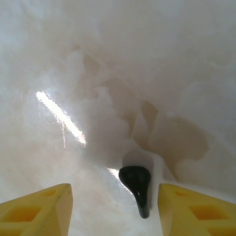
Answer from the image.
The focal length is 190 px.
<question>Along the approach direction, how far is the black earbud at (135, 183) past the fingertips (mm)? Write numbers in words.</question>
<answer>Five millimetres</answer>
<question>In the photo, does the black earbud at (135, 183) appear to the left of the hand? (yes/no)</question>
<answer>No</answer>
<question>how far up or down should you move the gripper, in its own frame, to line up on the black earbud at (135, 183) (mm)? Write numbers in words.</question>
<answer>One millimetre up</answer>
